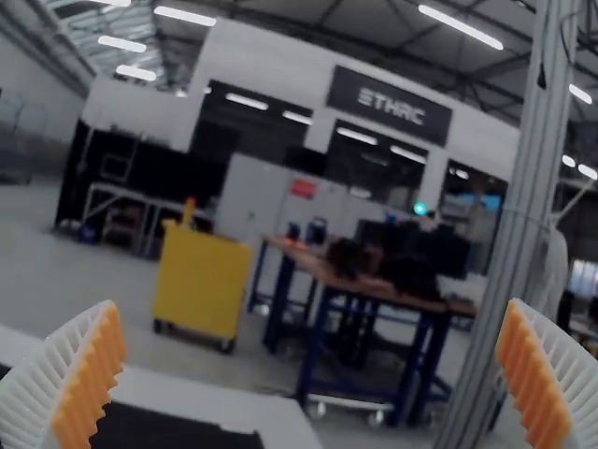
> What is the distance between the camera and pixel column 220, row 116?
Roughly 6.68 meters
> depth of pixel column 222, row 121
Roughly 6.68 meters
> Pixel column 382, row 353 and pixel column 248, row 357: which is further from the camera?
Pixel column 382, row 353
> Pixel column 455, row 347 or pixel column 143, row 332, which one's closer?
Pixel column 143, row 332
